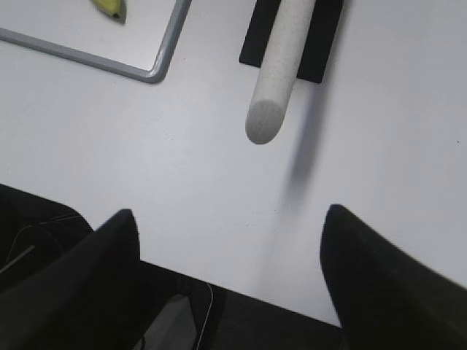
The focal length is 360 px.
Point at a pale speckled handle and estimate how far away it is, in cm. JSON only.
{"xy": [286, 45], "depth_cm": 17.6}
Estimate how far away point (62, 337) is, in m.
0.070
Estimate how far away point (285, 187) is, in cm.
31.0
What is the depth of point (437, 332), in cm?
5.9
